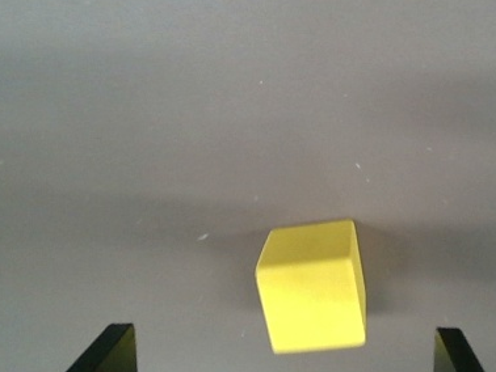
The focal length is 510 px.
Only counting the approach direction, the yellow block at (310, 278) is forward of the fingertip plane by 8 cm.
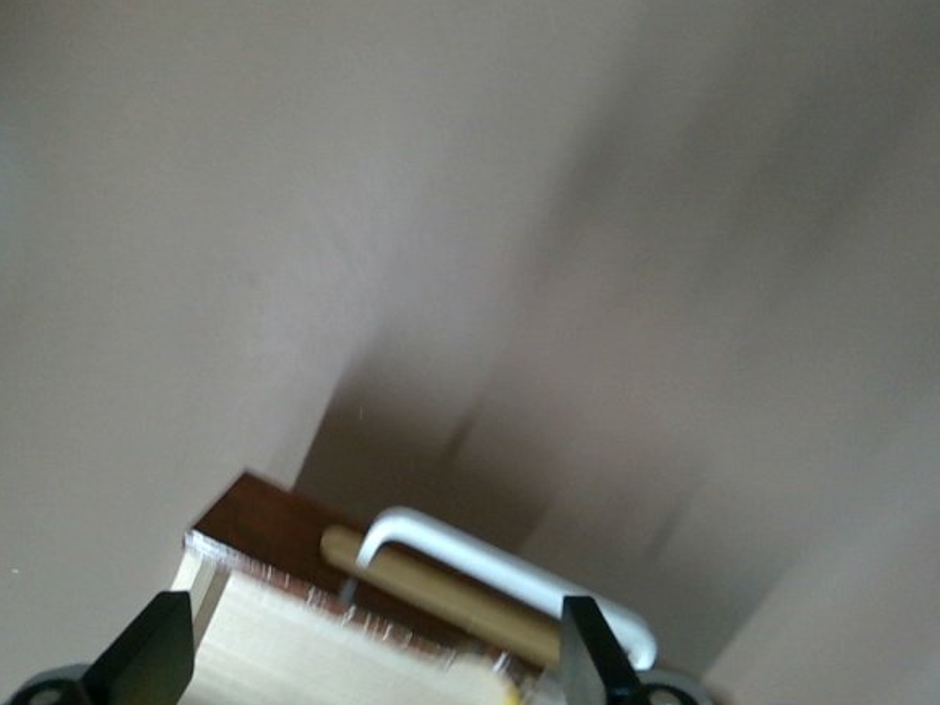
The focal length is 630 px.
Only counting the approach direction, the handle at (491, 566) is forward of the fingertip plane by 17 cm.
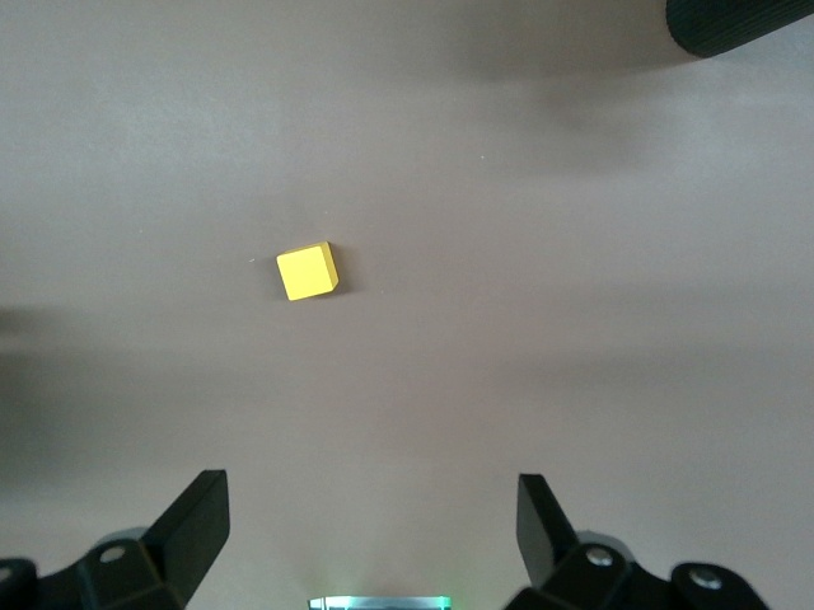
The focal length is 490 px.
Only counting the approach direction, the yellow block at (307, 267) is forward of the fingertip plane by 36 cm.
